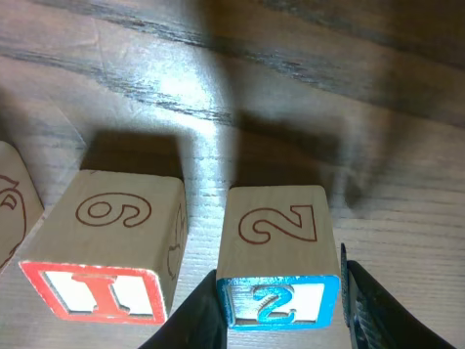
For the block at pixel [101, 259] to have a smaller x coordinate than the cube at pixel [3, 210], which way must the x-axis increase across the image: right or left? Answer: left
If you were aiming the camera, would you swing it left or right to put the cube at pixel [3, 210] dead centre? Answer: left
